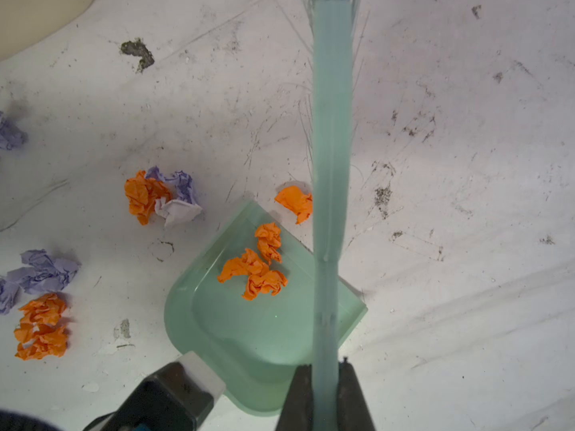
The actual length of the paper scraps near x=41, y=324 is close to 5.5 cm.
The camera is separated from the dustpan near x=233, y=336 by 26.3 cm.
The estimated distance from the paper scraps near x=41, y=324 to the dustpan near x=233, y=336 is 18.4 cm.
